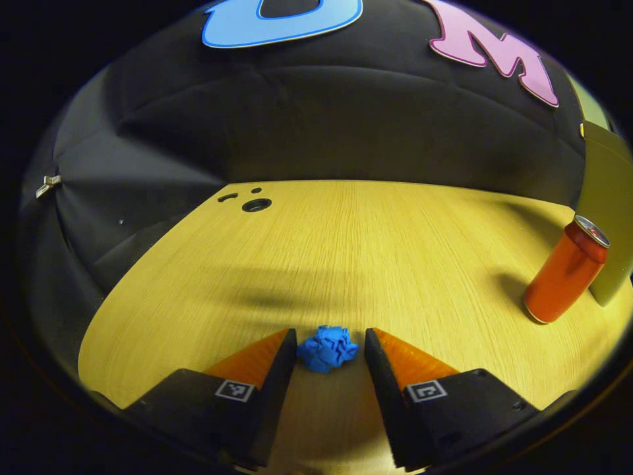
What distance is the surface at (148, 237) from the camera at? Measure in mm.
approximately 416 millimetres
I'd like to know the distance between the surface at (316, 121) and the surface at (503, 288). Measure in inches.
approximately 15.6 inches
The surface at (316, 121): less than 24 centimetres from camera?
no
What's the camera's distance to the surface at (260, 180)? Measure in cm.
approximately 44.4 centimetres
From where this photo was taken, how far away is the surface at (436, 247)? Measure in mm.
approximately 234 millimetres
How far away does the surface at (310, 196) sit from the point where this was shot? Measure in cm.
approximately 37.7 centimetres
